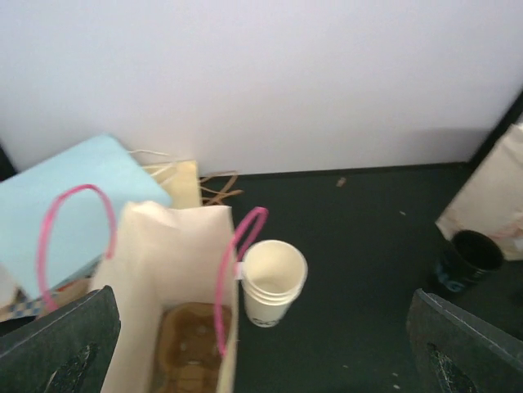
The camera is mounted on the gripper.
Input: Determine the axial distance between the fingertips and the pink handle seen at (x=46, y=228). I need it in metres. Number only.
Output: 0.101
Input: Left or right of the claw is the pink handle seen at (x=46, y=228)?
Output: left
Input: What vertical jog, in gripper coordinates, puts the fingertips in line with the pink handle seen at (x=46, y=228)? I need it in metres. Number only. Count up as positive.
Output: -0.034
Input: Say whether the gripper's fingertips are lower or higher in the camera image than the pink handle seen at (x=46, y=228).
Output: lower
